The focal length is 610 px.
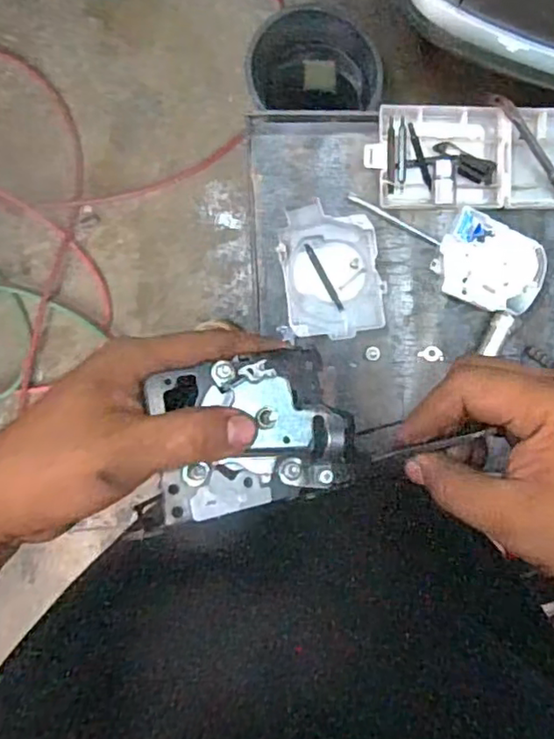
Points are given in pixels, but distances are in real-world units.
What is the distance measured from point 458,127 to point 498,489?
1.145 feet

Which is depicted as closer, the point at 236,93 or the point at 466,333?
the point at 466,333

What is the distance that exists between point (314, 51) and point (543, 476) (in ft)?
3.834

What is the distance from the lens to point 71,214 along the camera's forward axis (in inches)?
55.09

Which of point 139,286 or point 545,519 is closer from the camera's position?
point 545,519

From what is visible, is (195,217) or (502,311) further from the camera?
(195,217)

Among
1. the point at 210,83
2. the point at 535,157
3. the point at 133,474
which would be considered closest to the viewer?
the point at 133,474

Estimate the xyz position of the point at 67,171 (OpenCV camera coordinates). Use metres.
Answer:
(-0.481, -0.477, 1.514)

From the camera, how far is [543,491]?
0.256 m

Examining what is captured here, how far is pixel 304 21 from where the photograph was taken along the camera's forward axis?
114.3cm

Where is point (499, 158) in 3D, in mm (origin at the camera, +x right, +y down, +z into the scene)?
(192, -183, 485)

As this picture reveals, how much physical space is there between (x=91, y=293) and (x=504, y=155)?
3.560ft

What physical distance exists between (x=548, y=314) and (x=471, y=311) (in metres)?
0.071

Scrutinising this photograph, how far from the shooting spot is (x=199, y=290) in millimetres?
1424

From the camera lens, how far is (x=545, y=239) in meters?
0.502

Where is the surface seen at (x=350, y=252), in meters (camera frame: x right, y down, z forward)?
(0.066, -0.102, 0.515)

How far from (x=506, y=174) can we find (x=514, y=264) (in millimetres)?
79

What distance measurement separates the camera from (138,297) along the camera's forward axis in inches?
55.26

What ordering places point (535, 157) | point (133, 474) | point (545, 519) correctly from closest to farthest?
point (545, 519) < point (133, 474) < point (535, 157)

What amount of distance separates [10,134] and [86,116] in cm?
18.6

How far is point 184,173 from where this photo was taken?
1375 millimetres

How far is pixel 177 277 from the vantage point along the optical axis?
1.410 metres

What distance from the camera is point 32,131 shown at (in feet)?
4.725
